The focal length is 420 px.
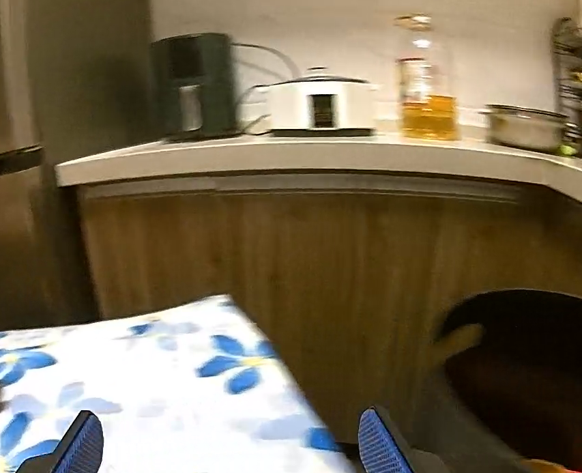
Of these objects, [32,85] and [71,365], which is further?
[32,85]

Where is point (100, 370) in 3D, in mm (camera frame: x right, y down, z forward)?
(-176, 121, 341)

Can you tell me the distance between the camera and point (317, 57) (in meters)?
1.199

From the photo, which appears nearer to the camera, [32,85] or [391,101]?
[32,85]

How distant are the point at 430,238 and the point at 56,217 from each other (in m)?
0.757

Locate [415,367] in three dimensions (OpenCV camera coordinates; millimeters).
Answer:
(277, 272, 841)

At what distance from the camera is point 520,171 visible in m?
0.678

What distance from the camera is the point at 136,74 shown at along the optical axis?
1.140m

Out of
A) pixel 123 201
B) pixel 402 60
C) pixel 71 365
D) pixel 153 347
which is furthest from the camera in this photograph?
pixel 402 60

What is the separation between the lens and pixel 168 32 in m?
1.220

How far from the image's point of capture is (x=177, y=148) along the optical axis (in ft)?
2.495

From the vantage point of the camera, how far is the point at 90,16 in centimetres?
86.7

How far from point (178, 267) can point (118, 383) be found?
0.530m

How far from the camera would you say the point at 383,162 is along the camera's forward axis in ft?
2.360

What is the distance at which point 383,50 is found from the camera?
117.2 centimetres

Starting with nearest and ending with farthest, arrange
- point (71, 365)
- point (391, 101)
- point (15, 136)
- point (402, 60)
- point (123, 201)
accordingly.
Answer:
1. point (71, 365)
2. point (15, 136)
3. point (123, 201)
4. point (402, 60)
5. point (391, 101)

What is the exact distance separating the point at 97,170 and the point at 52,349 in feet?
1.645

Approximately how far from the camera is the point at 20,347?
14.59 inches

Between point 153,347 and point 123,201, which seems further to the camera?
point 123,201

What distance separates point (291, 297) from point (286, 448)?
0.570 m

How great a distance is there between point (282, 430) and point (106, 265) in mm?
718

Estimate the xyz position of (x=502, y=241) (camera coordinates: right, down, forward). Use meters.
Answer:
(0.415, -0.005, 0.740)

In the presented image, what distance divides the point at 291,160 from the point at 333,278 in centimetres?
23.9
